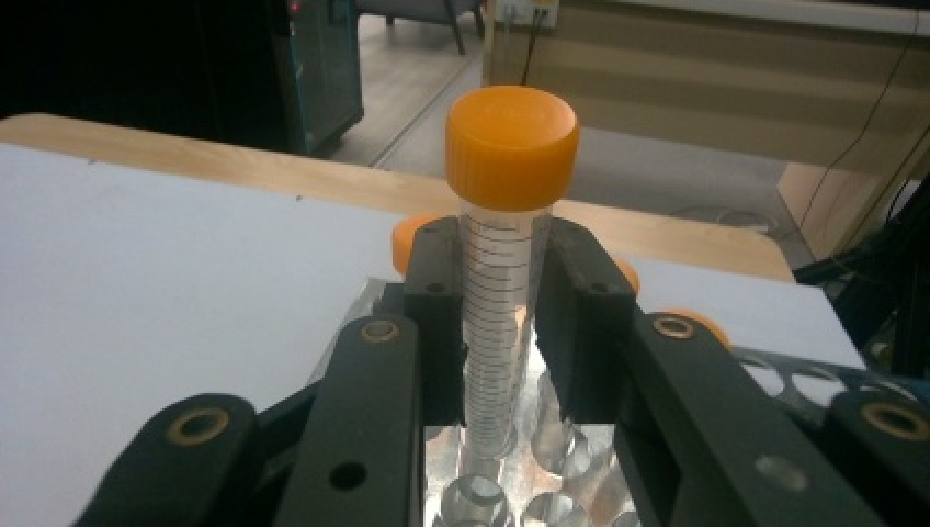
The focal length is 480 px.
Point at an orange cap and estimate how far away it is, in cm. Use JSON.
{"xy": [520, 183], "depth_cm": 6.6}
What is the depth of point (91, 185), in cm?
38.2
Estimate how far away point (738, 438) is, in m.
0.051
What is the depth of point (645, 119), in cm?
134.4
